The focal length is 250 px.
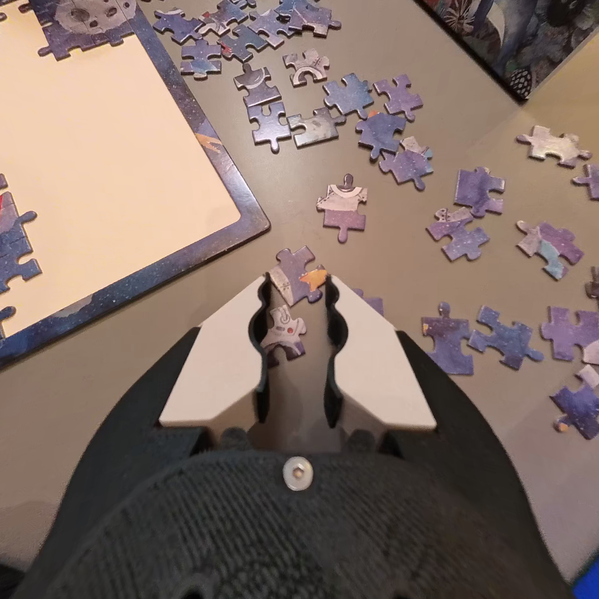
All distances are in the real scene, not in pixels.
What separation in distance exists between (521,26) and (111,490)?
317 millimetres

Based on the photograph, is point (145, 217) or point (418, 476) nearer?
point (418, 476)

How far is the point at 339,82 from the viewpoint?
0.192m

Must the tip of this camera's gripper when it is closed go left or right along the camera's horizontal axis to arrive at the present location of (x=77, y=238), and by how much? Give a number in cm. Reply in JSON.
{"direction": "left", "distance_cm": 14.2}

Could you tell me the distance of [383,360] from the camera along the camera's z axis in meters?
0.080

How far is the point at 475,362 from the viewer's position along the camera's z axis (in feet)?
0.474

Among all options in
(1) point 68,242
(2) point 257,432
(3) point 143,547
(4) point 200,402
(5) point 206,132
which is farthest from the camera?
(5) point 206,132

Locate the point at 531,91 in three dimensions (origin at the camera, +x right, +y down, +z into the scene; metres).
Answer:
(0.165, -0.148, 0.178)

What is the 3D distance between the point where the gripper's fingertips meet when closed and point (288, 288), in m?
0.011

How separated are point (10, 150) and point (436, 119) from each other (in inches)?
11.93

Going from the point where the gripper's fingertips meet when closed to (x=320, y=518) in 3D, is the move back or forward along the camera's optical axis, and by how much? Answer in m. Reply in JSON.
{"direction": "back", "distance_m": 0.109}

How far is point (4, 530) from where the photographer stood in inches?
4.91

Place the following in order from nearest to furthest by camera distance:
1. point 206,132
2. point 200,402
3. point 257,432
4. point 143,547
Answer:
1. point 143,547
2. point 200,402
3. point 257,432
4. point 206,132

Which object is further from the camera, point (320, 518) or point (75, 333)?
point (75, 333)

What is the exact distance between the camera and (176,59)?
19.7 cm

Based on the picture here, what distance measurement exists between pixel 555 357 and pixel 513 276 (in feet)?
0.167

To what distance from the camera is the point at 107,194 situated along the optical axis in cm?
16.8

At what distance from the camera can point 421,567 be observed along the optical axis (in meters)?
0.039

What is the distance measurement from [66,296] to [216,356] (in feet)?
0.444

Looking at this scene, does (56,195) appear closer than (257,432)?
No

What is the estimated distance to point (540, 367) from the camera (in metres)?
0.144

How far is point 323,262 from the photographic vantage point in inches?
6.24

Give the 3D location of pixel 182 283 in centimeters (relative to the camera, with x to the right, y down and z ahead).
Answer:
(-7.2, -1.0, 15.5)

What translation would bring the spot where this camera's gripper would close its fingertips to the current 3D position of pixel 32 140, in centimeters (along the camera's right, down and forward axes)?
(-18.8, -9.7, 2.4)

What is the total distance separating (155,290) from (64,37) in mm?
228

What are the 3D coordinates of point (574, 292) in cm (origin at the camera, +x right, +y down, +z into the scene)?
(16.9, -0.4, 15.4)

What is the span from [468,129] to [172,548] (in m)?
0.259
